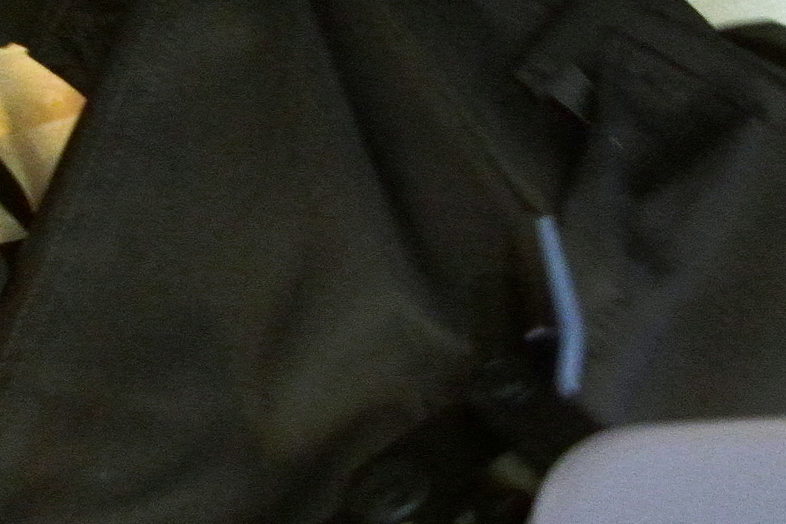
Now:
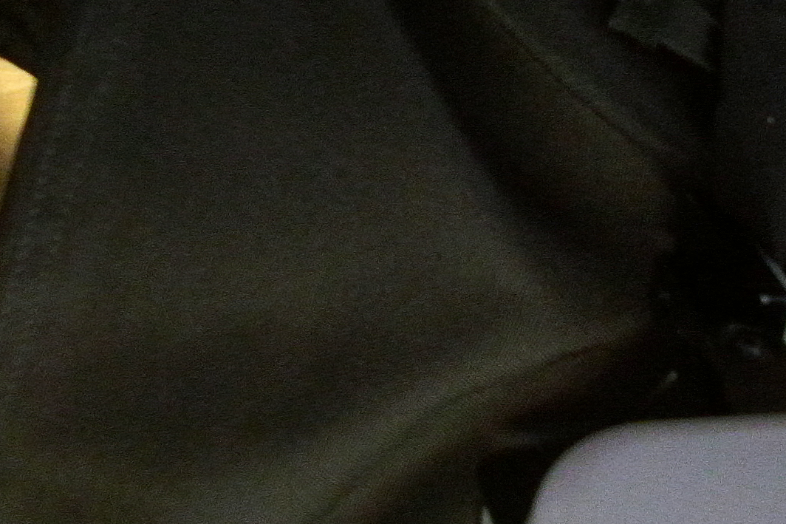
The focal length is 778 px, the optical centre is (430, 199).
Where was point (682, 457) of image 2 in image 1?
on the gripper
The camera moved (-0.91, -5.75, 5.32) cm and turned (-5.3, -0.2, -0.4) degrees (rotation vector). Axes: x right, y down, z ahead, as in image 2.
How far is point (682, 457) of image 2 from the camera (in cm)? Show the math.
In image 1: it moves with the camera, so can't triangulate
Depth by eye: about 7.7 cm
